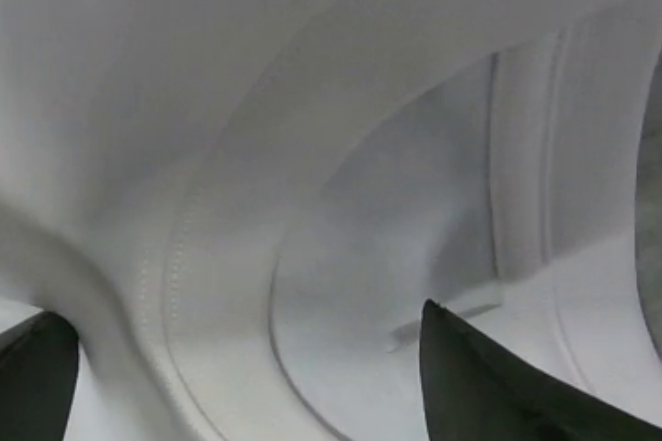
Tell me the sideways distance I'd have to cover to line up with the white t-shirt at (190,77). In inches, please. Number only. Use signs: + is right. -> -0.3
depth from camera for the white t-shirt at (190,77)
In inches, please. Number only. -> 4.7
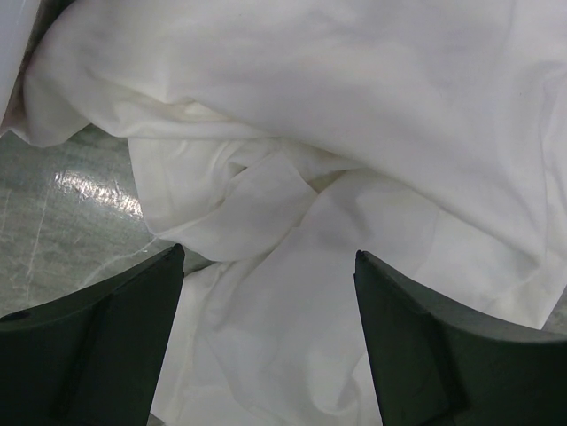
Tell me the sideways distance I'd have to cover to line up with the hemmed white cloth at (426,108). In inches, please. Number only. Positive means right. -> 3.5
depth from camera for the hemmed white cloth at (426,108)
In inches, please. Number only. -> 8.0
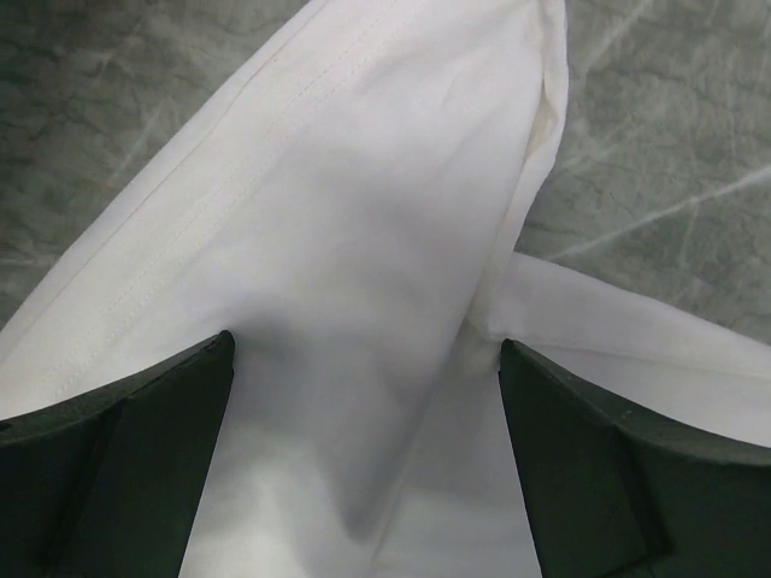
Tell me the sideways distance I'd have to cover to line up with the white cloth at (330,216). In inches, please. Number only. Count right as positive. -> -0.4
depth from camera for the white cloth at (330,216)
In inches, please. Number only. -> 5.7
